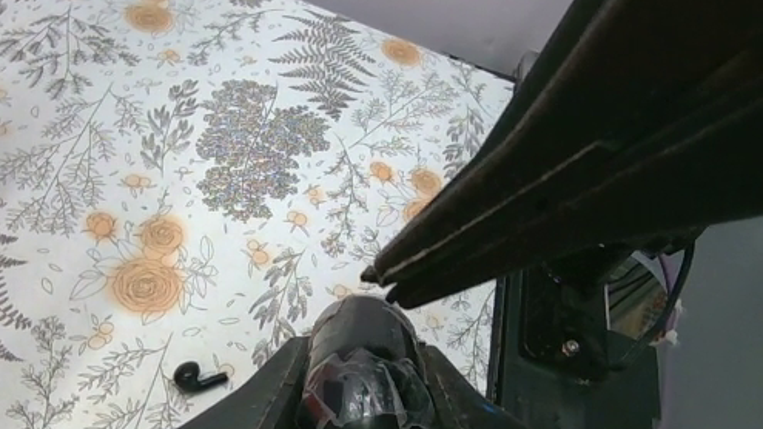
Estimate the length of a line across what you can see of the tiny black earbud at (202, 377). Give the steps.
Real span ≈ 3.1 cm
Opposite edges: (173, 377), (227, 377)
Apparent span = 227 − 173 = 54 px
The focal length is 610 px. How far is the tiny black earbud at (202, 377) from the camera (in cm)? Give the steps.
Distance = focal length × real span / apparent span = 610 × 3.1 / 54 = 35.0 cm
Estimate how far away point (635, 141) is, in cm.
7.5
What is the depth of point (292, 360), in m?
0.12
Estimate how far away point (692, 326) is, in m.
0.51
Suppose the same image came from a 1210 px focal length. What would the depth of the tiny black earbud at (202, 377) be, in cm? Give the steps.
Distance = focal length × real span / apparent span = 1210 × 3.1 / 54 = 69.5 cm
